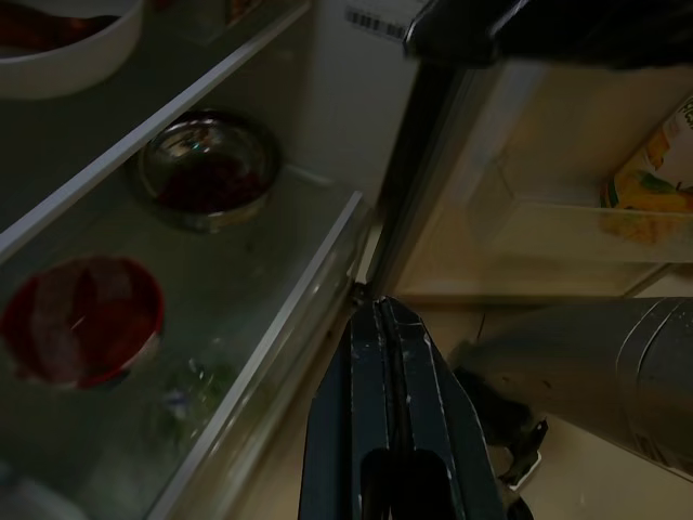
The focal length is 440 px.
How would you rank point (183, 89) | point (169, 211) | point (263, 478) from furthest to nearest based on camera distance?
point (263, 478), point (169, 211), point (183, 89)

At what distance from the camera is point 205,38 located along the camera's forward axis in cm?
32.7

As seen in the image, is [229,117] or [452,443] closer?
[452,443]

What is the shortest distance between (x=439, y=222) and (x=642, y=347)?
1.088 feet

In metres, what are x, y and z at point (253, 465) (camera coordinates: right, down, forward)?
(-0.134, 0.298, 0.621)

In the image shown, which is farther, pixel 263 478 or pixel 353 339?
pixel 263 478

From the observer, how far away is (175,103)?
0.28 m

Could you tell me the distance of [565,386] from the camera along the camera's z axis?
31.3cm

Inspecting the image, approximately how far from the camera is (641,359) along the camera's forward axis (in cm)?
25.5

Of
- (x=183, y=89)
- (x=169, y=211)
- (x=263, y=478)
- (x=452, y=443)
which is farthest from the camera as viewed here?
(x=263, y=478)

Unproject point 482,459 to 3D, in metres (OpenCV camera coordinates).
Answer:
(0.020, 0.030, 0.064)

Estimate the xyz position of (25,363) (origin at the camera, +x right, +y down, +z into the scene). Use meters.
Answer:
(-0.254, 0.083, 0.338)

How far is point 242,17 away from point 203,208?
0.20 meters

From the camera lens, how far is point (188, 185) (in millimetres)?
477

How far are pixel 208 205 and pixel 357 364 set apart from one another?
434 millimetres

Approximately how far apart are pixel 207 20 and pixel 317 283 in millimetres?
276

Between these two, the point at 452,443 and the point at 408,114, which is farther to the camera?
the point at 408,114

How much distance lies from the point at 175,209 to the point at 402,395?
1.372 feet

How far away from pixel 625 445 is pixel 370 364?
294 millimetres

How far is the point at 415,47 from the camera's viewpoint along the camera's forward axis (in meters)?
0.12

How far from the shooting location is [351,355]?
0.08 m

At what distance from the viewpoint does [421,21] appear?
0.12 m

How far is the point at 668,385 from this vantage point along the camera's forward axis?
0.24 metres
